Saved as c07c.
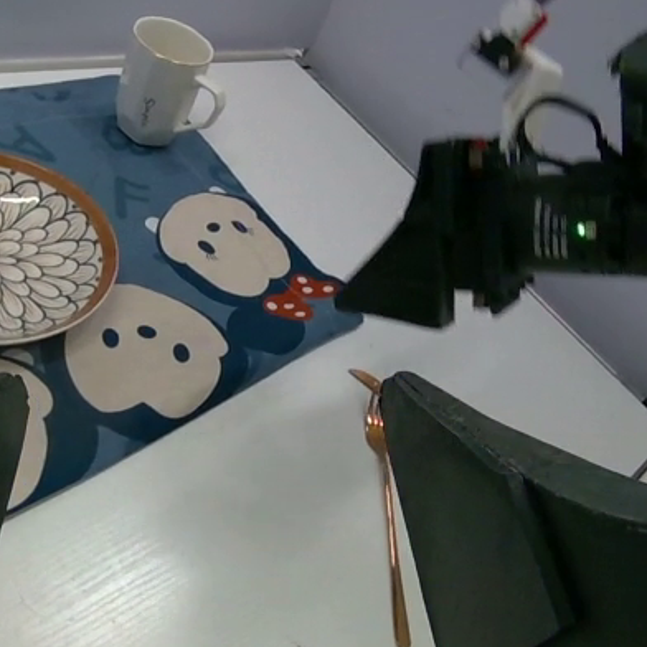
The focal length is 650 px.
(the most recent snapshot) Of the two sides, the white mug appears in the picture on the left.
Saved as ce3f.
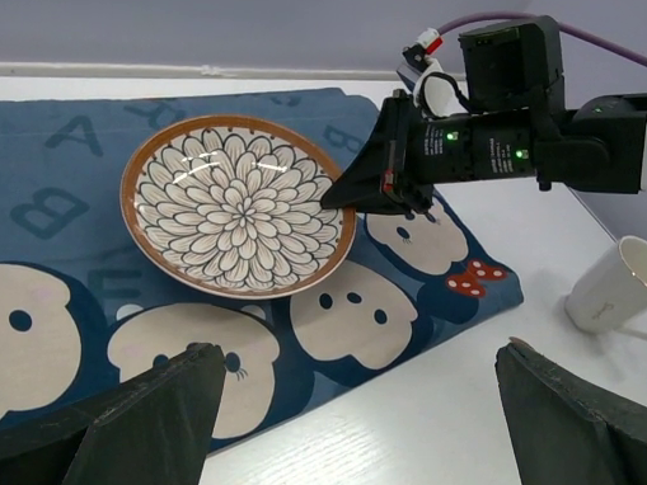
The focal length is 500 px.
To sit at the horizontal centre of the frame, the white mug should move left.
